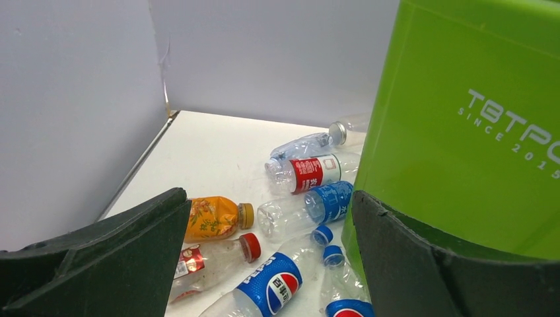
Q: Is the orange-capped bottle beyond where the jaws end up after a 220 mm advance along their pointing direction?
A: No
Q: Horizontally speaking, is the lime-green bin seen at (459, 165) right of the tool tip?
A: Yes
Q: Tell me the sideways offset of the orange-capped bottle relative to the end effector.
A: Left by 91 mm
